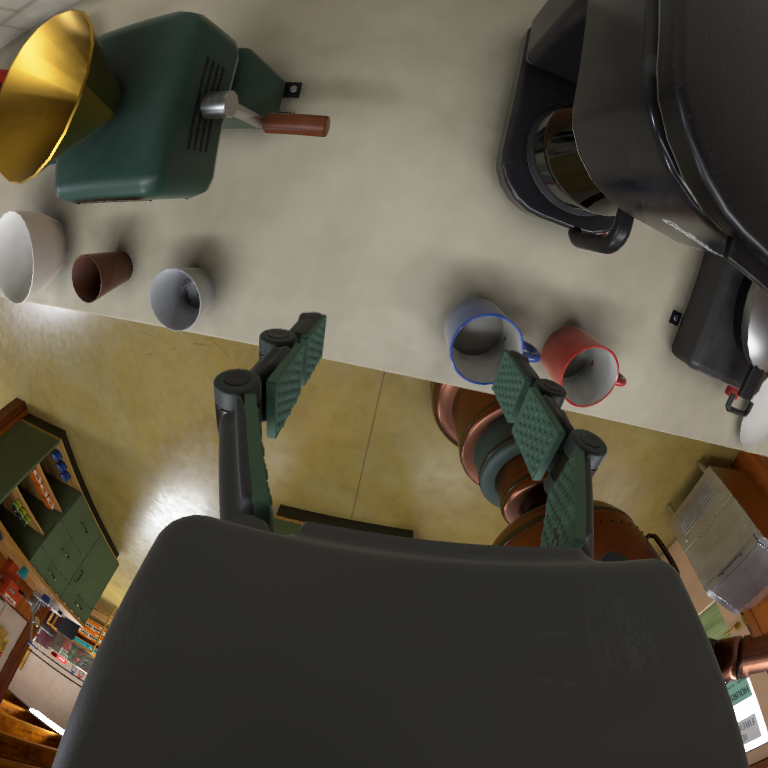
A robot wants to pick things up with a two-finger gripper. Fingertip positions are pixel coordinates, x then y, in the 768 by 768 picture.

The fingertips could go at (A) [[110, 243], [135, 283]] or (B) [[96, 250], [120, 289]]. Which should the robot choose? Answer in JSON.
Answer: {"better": "B", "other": "slips"}

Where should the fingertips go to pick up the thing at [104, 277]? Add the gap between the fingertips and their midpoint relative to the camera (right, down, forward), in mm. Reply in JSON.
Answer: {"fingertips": [[108, 244], [116, 297]], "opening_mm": 77, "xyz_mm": [-378, -157, 375]}

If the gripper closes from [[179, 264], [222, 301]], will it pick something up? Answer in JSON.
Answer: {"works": false, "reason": "blocked"}

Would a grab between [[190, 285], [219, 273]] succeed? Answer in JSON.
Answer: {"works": true}

